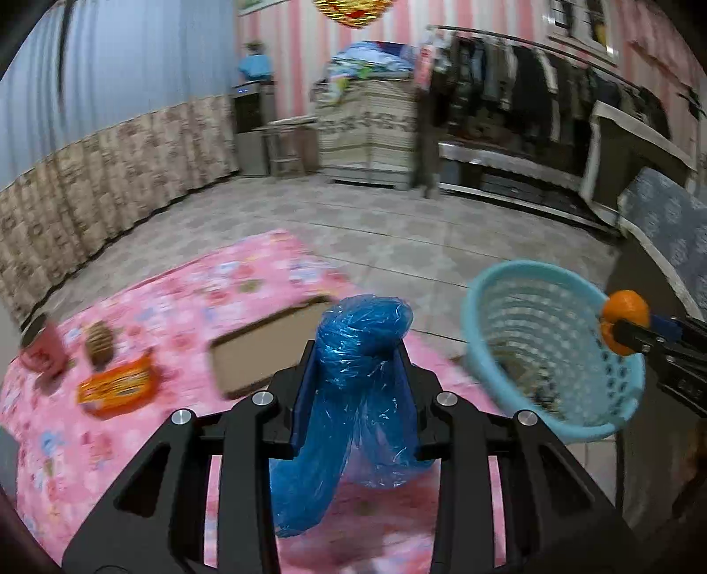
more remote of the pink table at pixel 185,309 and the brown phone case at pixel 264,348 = The pink table
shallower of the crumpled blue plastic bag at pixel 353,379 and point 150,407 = The crumpled blue plastic bag at pixel 353,379
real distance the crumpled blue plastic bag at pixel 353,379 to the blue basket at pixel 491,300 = 0.283 meters
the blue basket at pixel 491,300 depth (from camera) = 0.320 meters
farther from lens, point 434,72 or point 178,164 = Point 178,164
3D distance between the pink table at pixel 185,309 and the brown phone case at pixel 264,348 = 0.139 meters
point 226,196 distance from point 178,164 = 0.653 meters
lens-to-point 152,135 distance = 1.640 meters
